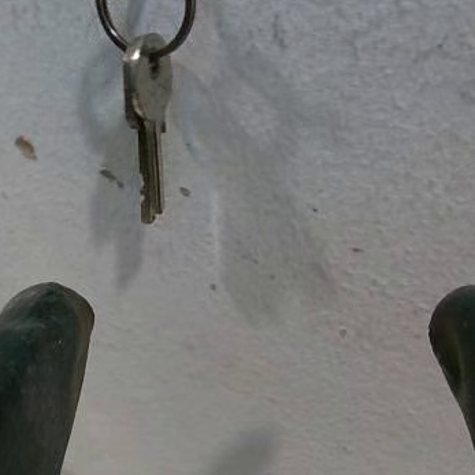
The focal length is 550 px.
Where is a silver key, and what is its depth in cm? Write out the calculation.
Position in the image: (145, 74)
Opposite edges: (147, 34), (147, 222)
Span in the image = 222 − 34 = 188 px
Real span ≈ 4.9 cm
Distance = focal length × real span ÷ span in the image = 550 × 4.9 ÷ 188 = 14.3 cm
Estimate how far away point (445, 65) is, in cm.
11.3
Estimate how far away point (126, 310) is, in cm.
19.9
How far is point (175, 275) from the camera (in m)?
0.179
